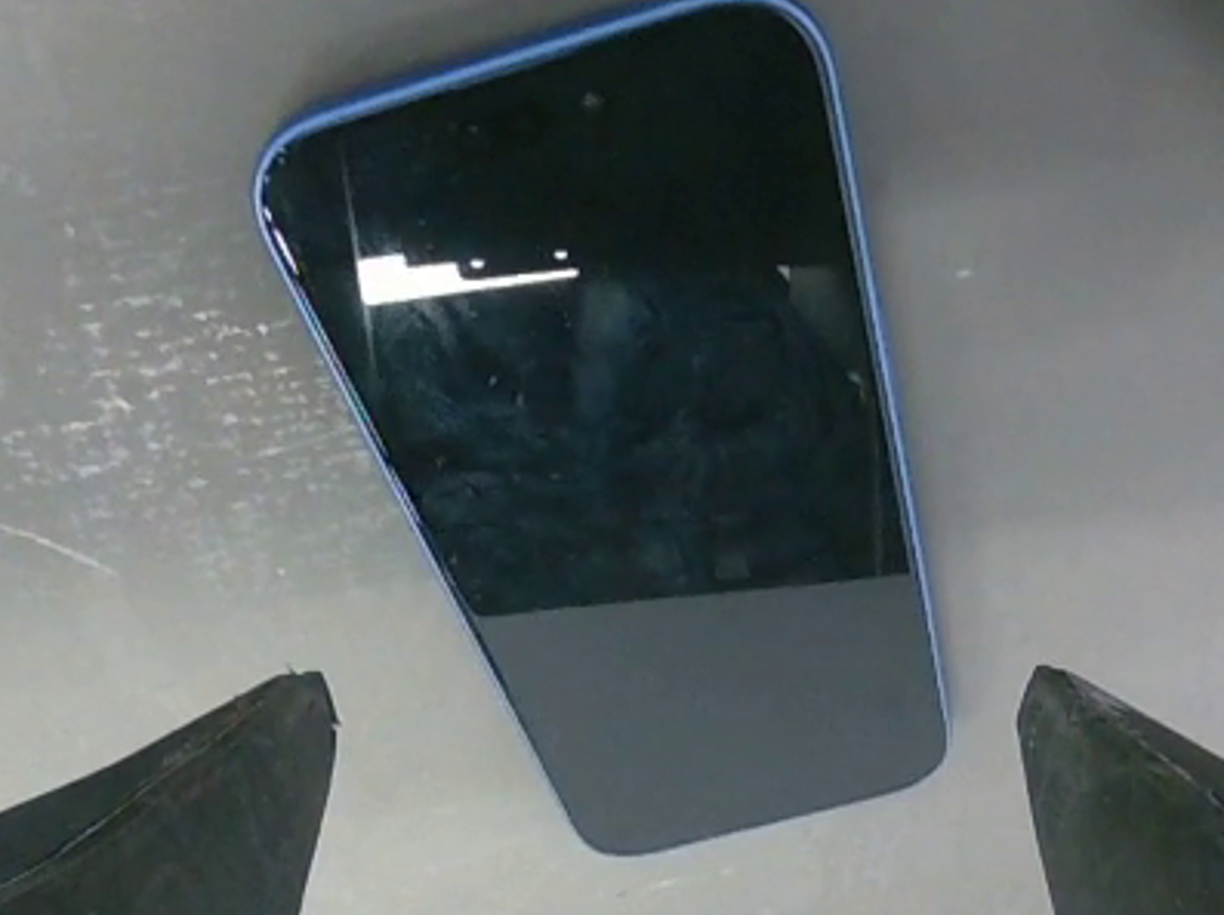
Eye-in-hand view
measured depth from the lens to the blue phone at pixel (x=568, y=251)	15 cm
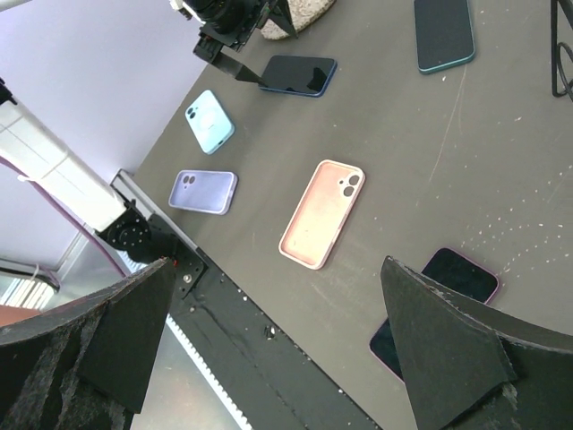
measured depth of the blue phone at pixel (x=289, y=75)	62 cm
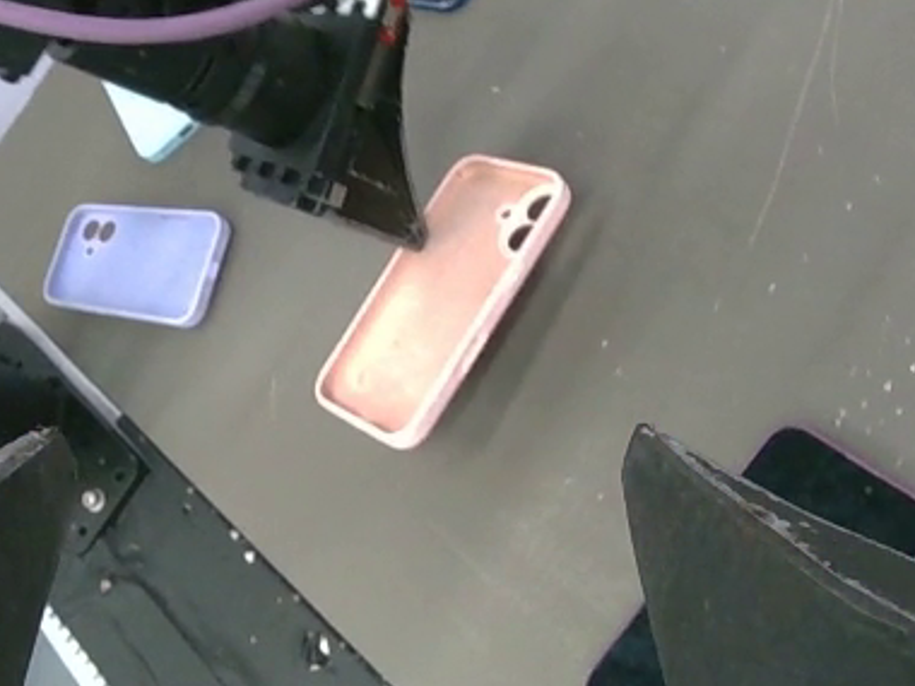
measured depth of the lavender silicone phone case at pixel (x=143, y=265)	63 cm
